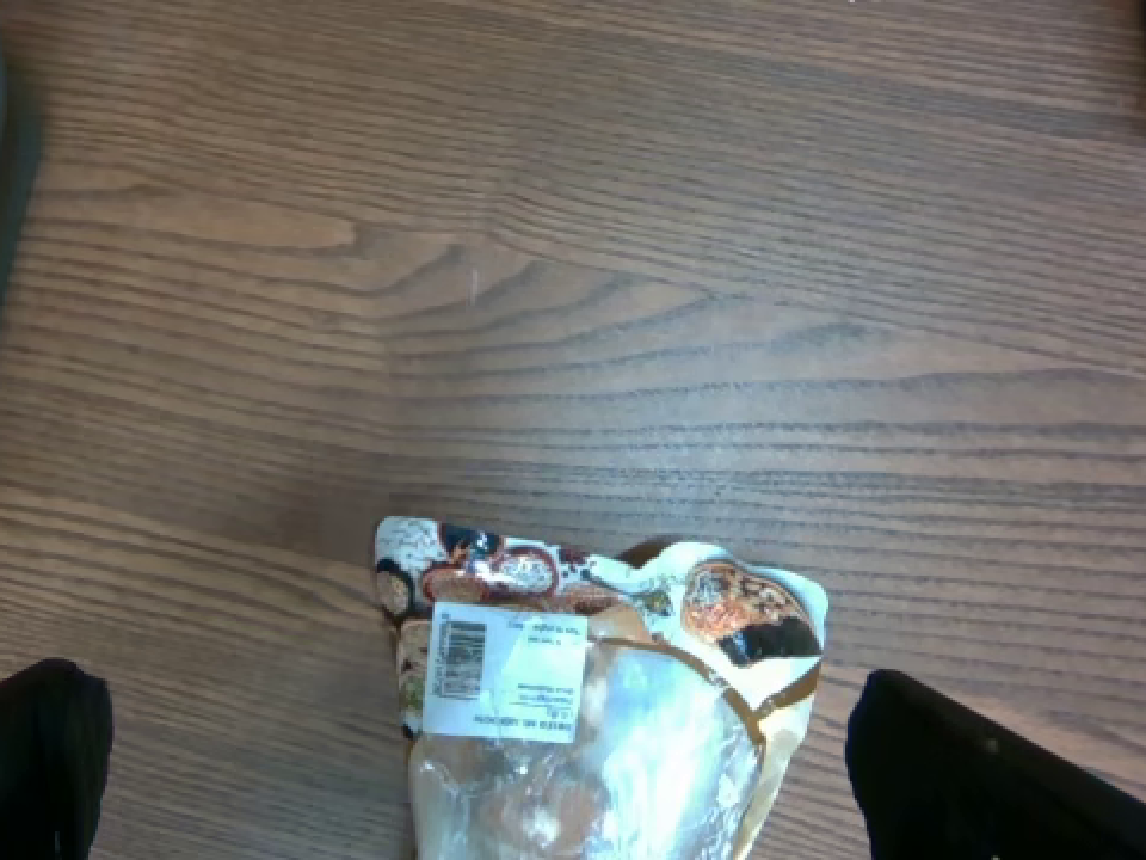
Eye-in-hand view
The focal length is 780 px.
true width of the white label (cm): 5
